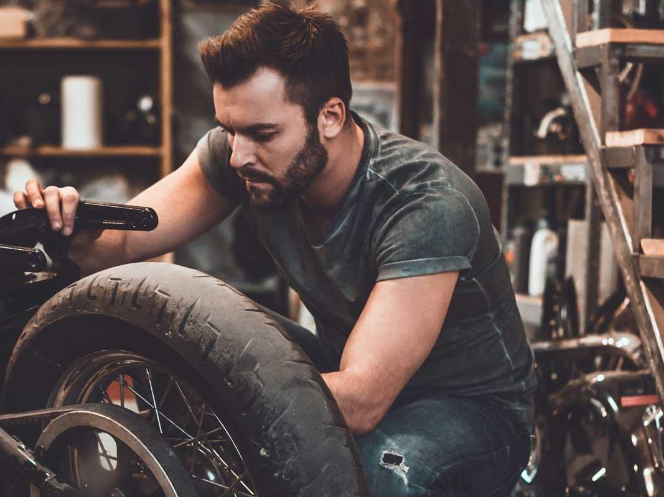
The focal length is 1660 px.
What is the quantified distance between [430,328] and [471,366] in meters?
0.18

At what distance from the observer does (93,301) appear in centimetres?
149

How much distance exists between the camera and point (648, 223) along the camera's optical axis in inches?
88.9

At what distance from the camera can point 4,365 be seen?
1751 mm

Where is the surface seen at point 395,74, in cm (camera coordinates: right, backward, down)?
(19, -522, -54)

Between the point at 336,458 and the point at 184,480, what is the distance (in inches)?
6.5

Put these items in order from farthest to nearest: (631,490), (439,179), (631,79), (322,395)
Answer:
(631,79) → (631,490) → (439,179) → (322,395)

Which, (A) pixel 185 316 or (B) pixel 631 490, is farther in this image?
(B) pixel 631 490

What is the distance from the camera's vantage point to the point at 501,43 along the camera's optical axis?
15.9ft

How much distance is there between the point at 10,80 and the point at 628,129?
2466 mm

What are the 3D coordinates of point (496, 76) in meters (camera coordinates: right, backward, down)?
(0.48, -4.97, -0.51)

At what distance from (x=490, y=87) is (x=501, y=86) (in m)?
0.03

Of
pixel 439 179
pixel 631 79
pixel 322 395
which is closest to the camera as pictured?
pixel 322 395

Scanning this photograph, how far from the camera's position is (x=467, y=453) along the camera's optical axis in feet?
5.61

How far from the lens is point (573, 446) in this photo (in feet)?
9.11

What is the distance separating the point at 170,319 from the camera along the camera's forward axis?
1.41 m

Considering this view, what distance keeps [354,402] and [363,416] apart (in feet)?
0.07

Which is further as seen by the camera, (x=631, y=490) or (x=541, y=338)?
(x=541, y=338)

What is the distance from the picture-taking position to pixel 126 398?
1.56 metres

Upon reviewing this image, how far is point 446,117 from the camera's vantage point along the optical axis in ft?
12.0

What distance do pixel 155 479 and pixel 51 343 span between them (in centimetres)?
19

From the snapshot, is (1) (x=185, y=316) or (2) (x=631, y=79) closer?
(1) (x=185, y=316)

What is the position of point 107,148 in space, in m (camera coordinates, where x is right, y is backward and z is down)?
(-0.69, -5.04, -0.31)
